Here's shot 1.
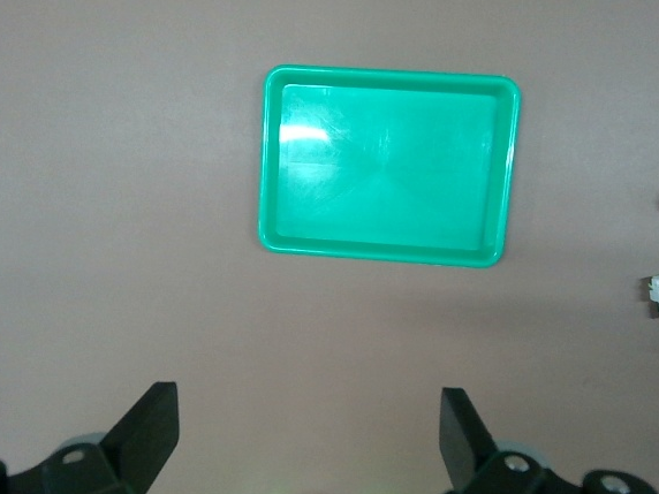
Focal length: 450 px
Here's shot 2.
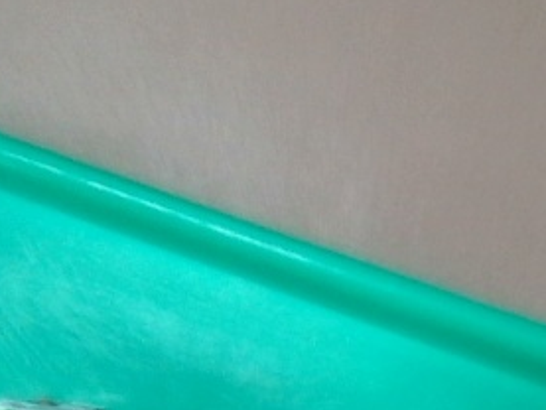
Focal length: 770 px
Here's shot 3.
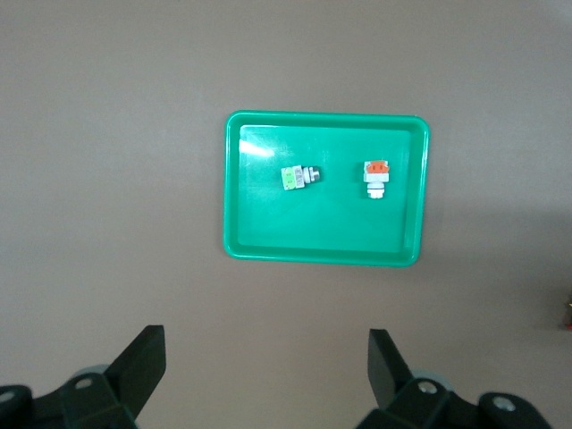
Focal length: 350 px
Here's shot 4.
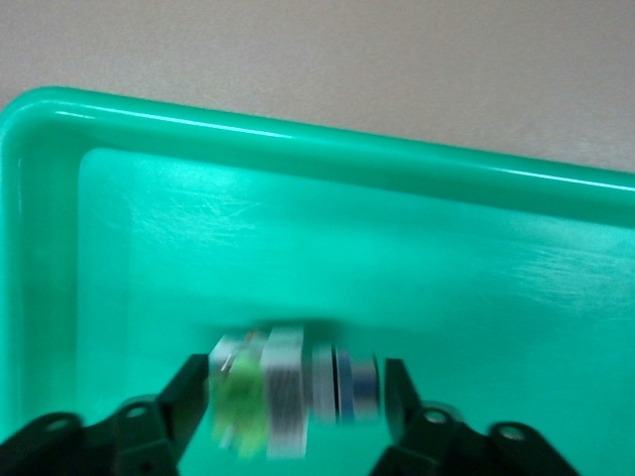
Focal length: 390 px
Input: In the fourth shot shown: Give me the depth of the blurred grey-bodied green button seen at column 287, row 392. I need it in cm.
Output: approximately 14.6 cm
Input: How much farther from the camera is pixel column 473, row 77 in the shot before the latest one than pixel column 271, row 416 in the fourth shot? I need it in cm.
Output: 42.7 cm
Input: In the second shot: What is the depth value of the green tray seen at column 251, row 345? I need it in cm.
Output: approximately 28.4 cm
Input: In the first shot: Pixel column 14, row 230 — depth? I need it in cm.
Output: approximately 67.4 cm
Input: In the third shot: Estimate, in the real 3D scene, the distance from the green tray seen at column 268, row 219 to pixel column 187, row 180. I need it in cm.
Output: approximately 15.9 cm
